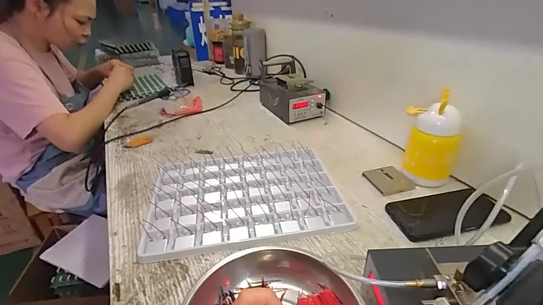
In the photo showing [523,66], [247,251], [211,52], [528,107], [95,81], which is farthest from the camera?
[211,52]

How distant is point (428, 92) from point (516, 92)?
13.8 cm

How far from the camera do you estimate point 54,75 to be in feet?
2.79

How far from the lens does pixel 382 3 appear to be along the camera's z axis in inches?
23.42

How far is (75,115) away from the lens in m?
0.75

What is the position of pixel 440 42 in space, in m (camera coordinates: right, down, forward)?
(0.316, -0.205, 0.542)

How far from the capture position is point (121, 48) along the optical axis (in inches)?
47.14

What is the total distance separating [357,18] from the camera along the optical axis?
70.0 centimetres

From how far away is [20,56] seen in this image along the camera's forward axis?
73.4 centimetres

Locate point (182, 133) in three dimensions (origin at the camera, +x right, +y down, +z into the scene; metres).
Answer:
(-0.221, -0.047, 0.719)

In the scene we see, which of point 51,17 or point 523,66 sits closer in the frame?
point 523,66

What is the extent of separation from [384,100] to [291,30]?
16.23 inches

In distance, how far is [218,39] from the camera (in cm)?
124.0

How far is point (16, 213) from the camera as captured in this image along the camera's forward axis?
1.13 metres

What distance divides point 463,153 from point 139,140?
2.294 ft

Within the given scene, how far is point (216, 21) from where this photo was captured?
124.9 centimetres

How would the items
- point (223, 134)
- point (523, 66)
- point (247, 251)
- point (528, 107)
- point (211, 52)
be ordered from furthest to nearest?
point (211, 52) → point (223, 134) → point (528, 107) → point (523, 66) → point (247, 251)

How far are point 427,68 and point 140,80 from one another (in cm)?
89.9

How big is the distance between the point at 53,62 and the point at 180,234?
0.81m

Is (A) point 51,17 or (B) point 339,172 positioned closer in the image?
(B) point 339,172

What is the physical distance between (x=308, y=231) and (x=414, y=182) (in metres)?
0.23

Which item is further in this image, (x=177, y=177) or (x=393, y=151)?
(x=393, y=151)

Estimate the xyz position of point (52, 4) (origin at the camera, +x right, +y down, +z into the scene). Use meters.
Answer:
(-0.562, -0.379, 0.744)
